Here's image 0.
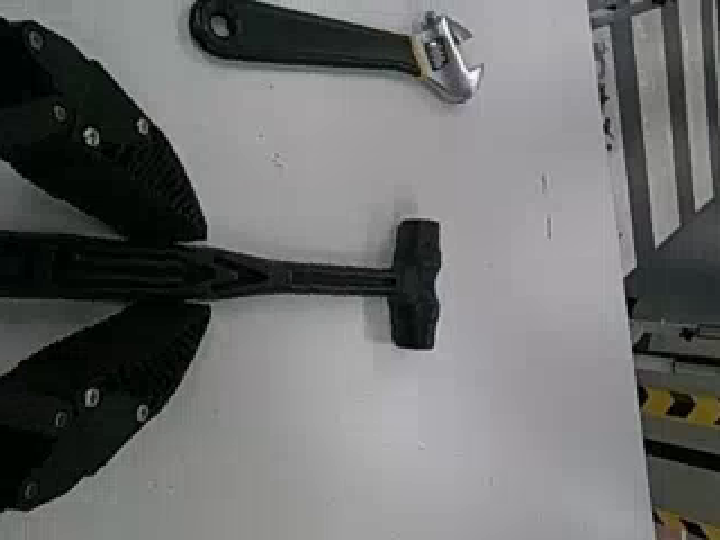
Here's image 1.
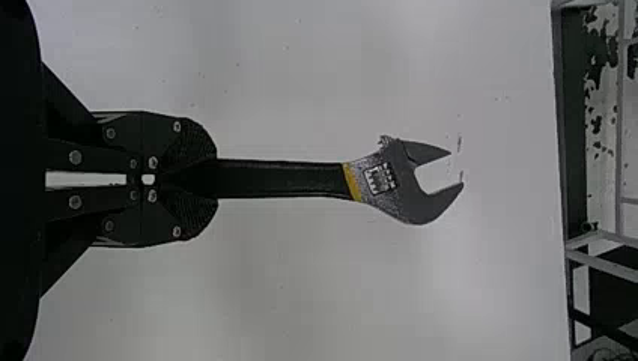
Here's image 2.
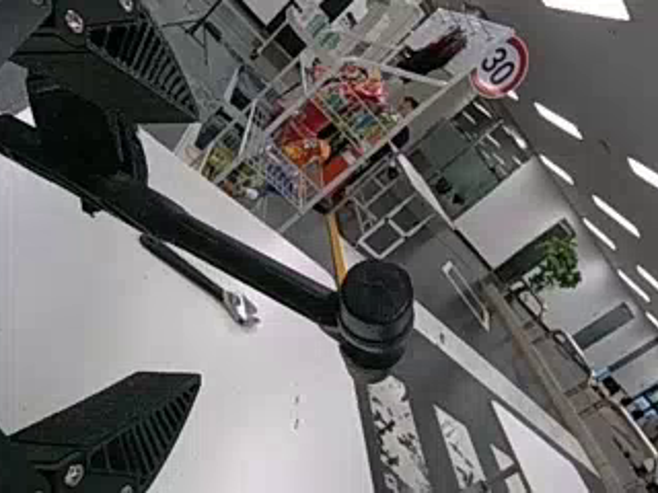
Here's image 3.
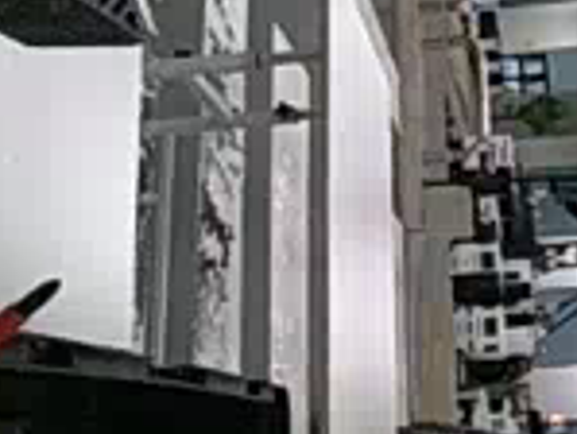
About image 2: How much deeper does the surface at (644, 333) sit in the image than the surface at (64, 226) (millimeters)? 5813
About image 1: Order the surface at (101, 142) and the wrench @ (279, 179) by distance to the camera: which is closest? surface at (101, 142)
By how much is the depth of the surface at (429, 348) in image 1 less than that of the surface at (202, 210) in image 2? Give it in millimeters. 398
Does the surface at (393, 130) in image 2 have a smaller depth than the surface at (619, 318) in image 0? no
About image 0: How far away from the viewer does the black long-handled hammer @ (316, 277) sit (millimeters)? 206
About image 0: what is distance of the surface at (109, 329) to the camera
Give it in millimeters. 143
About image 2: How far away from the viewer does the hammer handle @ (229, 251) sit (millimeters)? 180
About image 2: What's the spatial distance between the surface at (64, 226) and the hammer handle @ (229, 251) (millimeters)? 416
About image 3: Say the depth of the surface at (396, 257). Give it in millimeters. 6576
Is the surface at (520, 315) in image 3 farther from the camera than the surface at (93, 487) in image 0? yes
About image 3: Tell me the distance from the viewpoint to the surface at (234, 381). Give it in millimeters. 511
